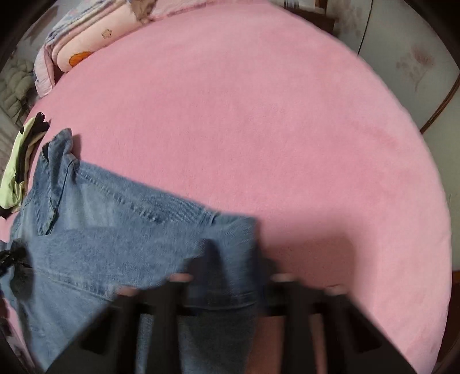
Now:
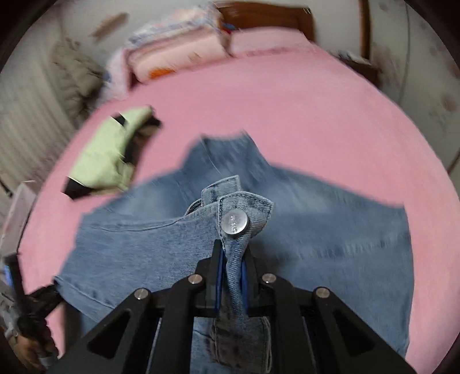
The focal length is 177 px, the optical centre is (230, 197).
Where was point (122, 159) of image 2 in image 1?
[15, 179]
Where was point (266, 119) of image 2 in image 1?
[112, 94]
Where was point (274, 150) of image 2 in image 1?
[94, 138]
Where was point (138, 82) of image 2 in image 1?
[61, 72]
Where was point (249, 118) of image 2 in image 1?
[99, 99]
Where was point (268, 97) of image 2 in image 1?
[137, 61]
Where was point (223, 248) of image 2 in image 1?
on the gripper
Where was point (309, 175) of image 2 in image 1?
[108, 168]
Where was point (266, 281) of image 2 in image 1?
on the gripper
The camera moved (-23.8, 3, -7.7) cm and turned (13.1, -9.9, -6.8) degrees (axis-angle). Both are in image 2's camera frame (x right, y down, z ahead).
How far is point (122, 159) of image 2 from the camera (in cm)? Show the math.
Match in image 1: (15, 179)
Lens distortion: too large to triangulate
Depth by eye ≈ 33.4 cm
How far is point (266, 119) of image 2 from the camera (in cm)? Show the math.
Match in image 1: (112, 94)
Lens distortion: too large to triangulate
Depth by eye ≈ 37.9 cm
